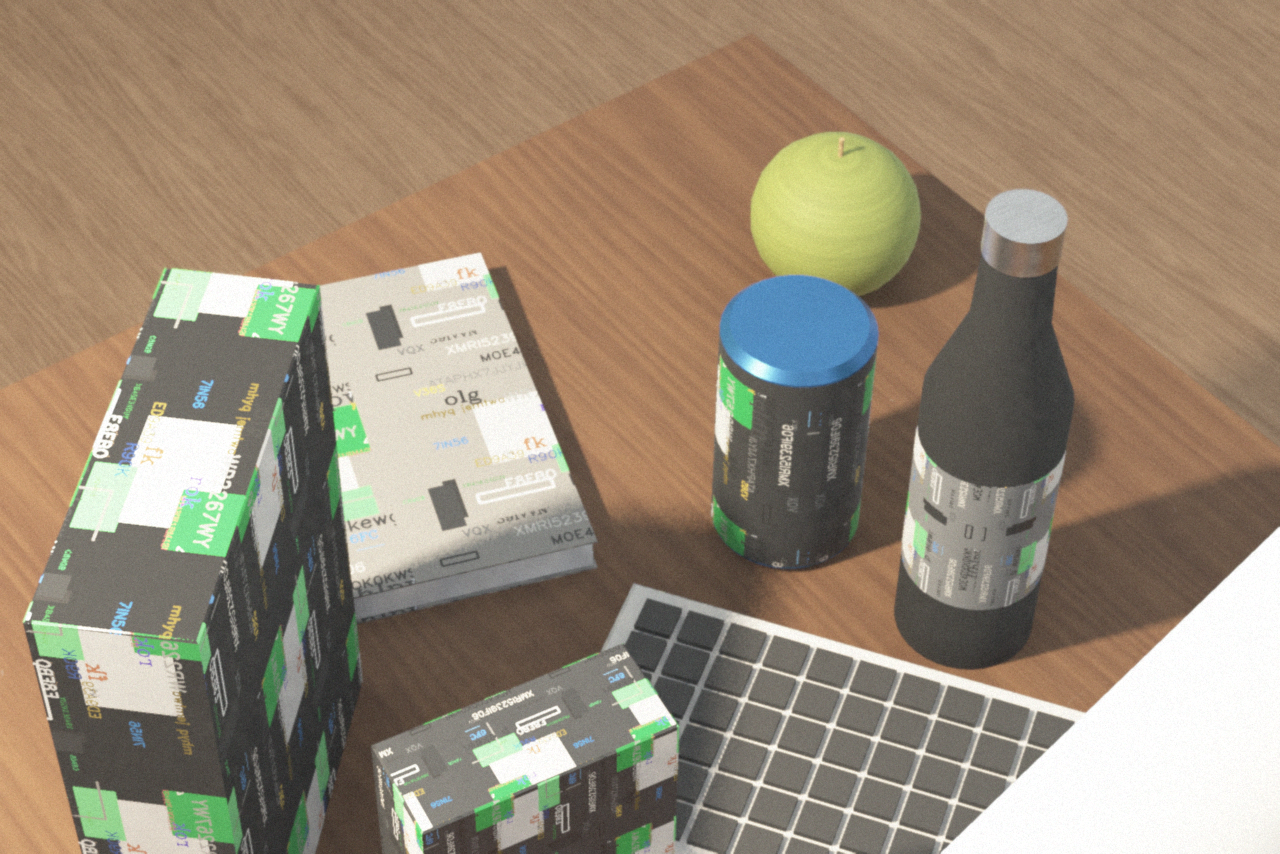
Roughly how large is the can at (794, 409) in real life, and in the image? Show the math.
Real size ~ 13.2 cm
Edges: (787, 567), (801, 275)
Apparent size = sqrt((801 - 787)**2 + (567 - 275)**2) = 292 px
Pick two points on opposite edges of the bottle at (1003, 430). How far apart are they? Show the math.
Real size ~ 5.9 cm
Edges: (919, 415), (1066, 442)
Apparent size = sqrt((1066 - 919)**2 + (442 - 415)**2) = 149 px
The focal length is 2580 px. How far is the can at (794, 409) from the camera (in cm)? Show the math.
Depth = focal length * real size / apparent size = 2580 * 13.2 / 292 = 116.6 cm
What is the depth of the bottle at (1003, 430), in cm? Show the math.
Depth = focal length * real size / apparent size = 2580 * 5.9 / 149 = 102.2 cm
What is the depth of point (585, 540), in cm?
112.2
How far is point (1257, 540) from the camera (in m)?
1.15
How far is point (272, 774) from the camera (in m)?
0.94
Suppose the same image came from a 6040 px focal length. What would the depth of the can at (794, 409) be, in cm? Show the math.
Depth = focal length * real size / apparent size = 6040 * 13.2 / 292 = 273.0 cm
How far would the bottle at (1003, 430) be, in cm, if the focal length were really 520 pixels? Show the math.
Depth = focal length * real size / apparent size = 520 * 5.9 / 149 = 20.6 cm
